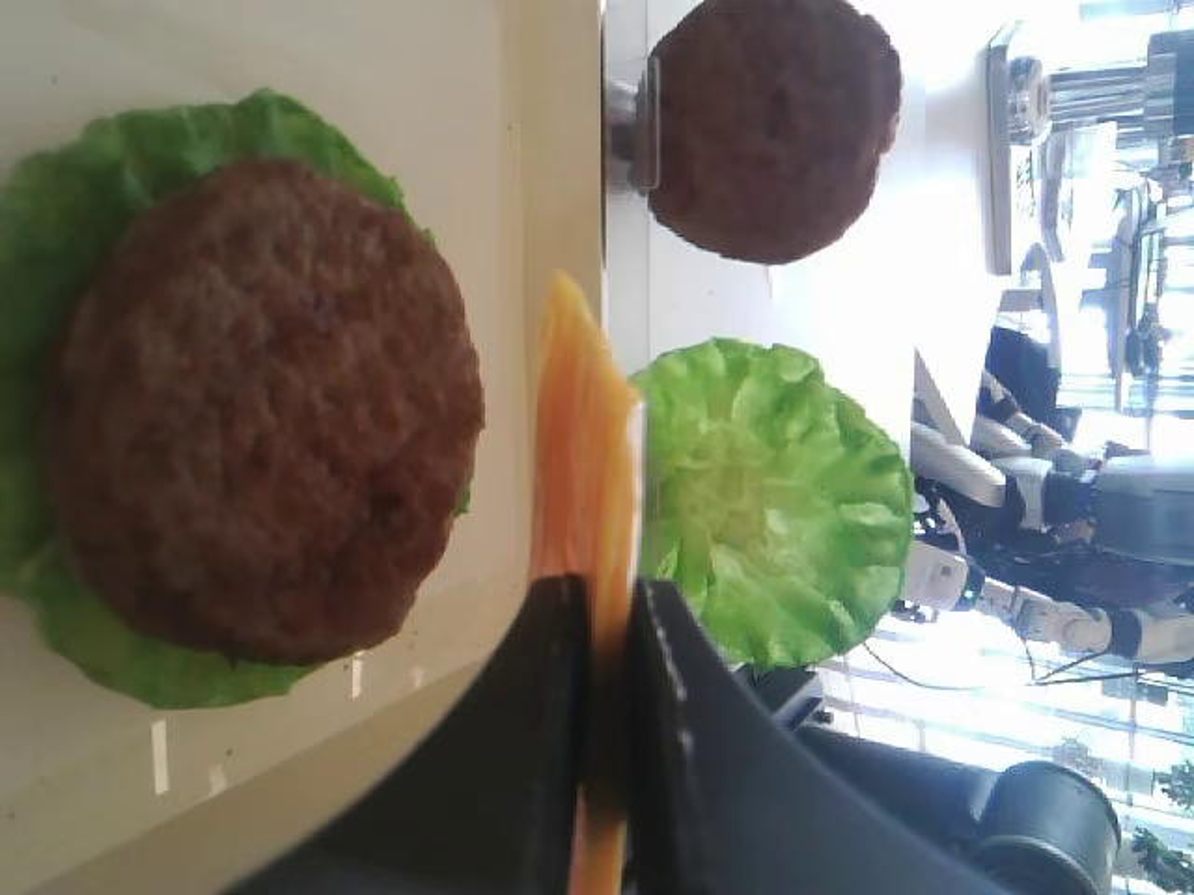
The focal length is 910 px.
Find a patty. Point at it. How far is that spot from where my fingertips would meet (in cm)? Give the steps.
Where the fingertips would meet: at (607, 618), depth ≈ 12.1 cm
Patty: at (263, 418), depth ≈ 15.9 cm
Ahead = object depth - fingertip depth = 15.9 - 12.1 = 3.8 cm
Right of the fingertips ≈ -5.9 cm
Down from the fingertips ≈ -2.6 cm
Distance = √(ahead² + right² + down²) = √(3.8² + (-5.9)² + (-2.6)²) = 7.5 cm
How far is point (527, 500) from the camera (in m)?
0.296
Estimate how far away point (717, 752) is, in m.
0.077
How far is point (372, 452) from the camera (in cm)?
18.0
